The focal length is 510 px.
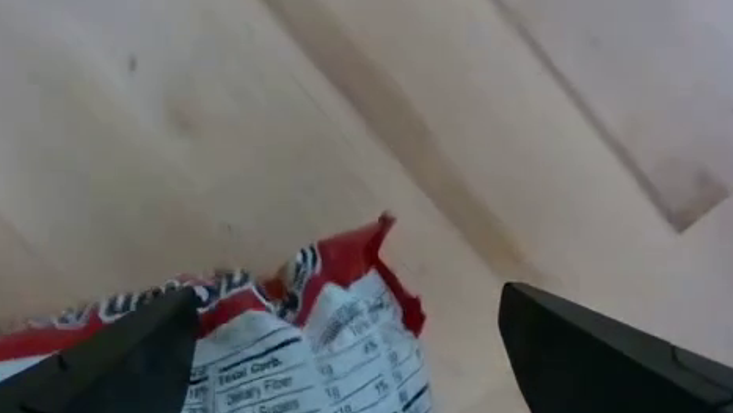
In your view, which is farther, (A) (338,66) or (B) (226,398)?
(A) (338,66)

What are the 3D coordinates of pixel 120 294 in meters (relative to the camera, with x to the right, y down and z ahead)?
(-0.067, 0.024, 0.131)

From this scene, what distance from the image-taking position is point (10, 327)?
12.9 centimetres

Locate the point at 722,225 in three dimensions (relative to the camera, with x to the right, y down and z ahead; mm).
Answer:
(95, 5, 146)

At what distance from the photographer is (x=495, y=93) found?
0.136 m

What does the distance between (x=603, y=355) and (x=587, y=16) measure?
0.305ft

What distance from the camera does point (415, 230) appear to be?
13.7 centimetres

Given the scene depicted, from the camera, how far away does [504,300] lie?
0.359 ft

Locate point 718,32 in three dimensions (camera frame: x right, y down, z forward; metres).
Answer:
(0.089, -0.044, 0.140)

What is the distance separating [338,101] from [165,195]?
51 mm

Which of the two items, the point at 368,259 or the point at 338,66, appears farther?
the point at 338,66

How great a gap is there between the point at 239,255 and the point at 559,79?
0.311 ft

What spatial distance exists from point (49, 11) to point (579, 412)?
145mm

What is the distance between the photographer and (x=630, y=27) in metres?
0.137

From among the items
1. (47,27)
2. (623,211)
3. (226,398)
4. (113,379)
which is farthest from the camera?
(623,211)

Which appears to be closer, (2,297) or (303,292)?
(303,292)

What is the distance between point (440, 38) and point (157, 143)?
7.7 centimetres

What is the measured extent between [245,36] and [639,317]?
0.130 metres

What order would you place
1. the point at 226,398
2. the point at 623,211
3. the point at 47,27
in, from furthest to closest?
1. the point at 623,211
2. the point at 47,27
3. the point at 226,398

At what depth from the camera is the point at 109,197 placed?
12.8cm

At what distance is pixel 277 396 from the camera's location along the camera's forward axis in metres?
0.094

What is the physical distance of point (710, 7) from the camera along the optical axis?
0.456ft

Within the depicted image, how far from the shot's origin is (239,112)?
0.424 ft
